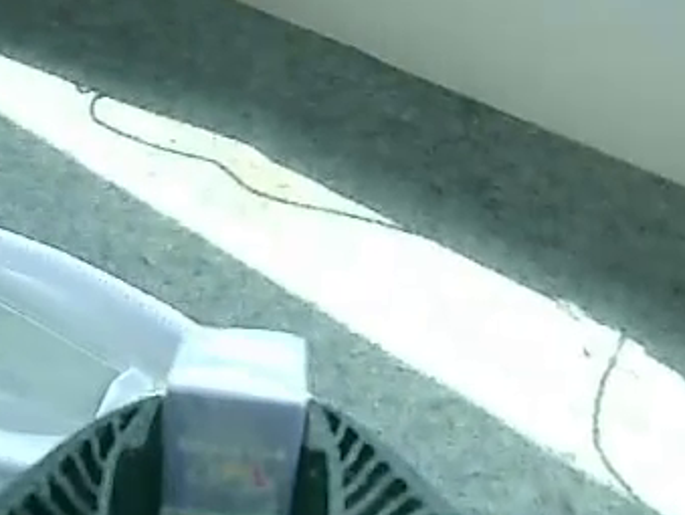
is pixel 502,120 further away than 0.4 m from cam
Reply YES or NO.
YES
So which is further, pixel 550,421 or the white rectangular eraser-like block seen at 229,473?
Pixel 550,421 is the farther one.
From where this photo was taken, how far away is pixel 164,11?
Somewhere near 0.570 m.
Pixel 490,5 and pixel 619,417: which one is nearer to the camera?
Pixel 619,417 is nearer.
For this image, determine the depth of pixel 532,338.
The depth is 0.409 m.
